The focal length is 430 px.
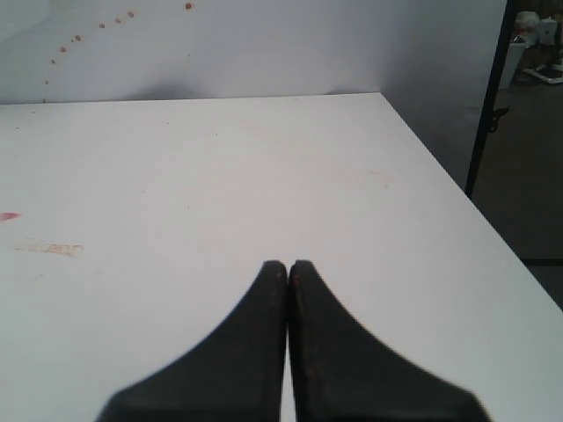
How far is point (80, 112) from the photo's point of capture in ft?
2.155

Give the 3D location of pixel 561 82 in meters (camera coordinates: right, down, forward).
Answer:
(2.055, -0.814, 3.199)

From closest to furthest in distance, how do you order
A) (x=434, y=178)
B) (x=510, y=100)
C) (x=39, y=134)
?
(x=434, y=178)
(x=39, y=134)
(x=510, y=100)

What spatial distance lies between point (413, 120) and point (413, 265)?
17.58 inches

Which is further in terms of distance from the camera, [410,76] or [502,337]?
[410,76]

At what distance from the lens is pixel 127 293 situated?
0.353 metres

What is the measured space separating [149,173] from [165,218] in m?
0.096

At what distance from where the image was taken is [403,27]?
0.683m

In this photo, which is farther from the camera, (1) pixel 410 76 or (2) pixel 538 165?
(2) pixel 538 165

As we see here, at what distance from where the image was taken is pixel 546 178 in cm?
204.3

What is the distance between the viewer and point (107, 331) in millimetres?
321

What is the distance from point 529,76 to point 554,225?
78.63 inches

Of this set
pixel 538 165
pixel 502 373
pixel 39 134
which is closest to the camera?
pixel 502 373

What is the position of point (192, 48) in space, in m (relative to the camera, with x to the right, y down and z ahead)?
(-0.136, -0.222, 0.669)

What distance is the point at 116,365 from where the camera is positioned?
297 mm

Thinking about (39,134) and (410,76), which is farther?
(410,76)

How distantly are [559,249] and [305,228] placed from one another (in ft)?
5.165

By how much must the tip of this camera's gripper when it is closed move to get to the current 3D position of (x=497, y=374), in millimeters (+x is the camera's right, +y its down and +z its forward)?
(143, 87, 172)

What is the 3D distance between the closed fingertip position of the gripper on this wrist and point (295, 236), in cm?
29.5

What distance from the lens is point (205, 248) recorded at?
0.399 metres

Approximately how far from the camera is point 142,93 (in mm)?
697

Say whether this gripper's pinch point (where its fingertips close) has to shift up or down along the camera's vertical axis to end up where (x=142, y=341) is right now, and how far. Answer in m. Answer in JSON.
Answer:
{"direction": "down", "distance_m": 0.073}

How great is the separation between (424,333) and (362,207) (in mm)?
162

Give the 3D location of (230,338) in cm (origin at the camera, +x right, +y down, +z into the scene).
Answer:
(-0.9, 2.5, 7.6)

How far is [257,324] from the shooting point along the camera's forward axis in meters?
0.081

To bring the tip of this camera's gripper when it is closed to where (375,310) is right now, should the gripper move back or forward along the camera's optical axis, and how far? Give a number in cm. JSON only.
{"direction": "forward", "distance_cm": 21.7}

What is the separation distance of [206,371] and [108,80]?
69.5 centimetres
